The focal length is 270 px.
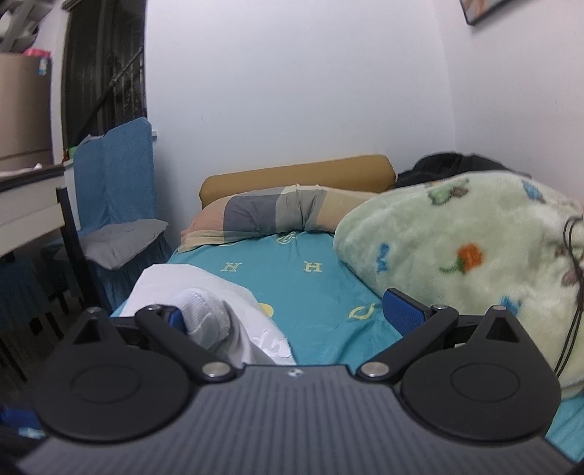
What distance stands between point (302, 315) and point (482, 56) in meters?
1.080

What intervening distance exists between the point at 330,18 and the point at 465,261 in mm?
1276

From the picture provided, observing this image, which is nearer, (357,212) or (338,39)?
(357,212)

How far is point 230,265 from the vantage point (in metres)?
0.692

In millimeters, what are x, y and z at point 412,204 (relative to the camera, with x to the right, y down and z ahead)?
(206, -43, 455)

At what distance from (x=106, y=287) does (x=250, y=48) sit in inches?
48.63

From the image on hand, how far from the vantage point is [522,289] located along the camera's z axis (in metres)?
0.263

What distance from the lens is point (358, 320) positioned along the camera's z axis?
44.5cm

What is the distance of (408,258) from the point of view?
1.303 ft

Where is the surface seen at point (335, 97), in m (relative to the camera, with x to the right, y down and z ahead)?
(0.179, -0.604, 1.143)

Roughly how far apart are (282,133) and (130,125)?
75.6cm

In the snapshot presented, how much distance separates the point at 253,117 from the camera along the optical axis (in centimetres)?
119.3

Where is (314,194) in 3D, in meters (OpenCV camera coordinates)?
(0.055, -0.109, 0.891)

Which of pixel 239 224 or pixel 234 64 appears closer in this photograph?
pixel 239 224

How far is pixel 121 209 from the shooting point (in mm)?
1137

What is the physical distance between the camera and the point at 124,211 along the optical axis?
3.720 feet

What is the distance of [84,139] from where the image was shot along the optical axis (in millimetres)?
1227

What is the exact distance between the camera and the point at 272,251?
30.24 inches

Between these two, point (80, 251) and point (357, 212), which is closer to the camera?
point (357, 212)

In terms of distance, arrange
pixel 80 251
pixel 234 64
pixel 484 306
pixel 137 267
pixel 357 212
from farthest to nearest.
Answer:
pixel 234 64, pixel 137 267, pixel 80 251, pixel 357 212, pixel 484 306

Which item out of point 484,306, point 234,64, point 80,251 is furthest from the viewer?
point 234,64

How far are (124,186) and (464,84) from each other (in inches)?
64.20

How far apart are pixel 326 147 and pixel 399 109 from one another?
40.3cm
